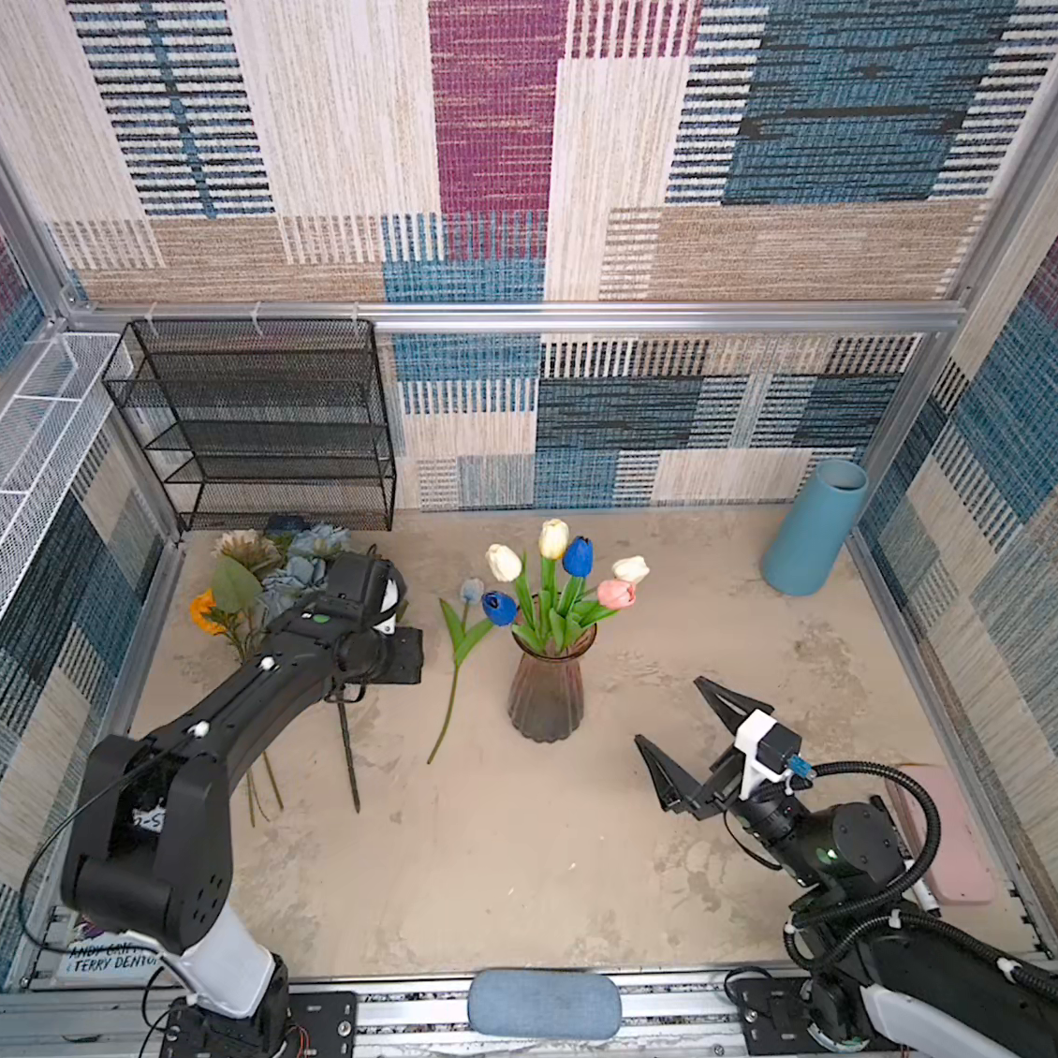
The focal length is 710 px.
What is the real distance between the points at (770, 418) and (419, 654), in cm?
71.8
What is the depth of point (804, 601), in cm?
111.6
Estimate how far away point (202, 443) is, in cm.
112.5
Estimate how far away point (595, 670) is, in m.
1.052
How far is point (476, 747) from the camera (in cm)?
95.4
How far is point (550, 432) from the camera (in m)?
1.164
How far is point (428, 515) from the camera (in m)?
1.273
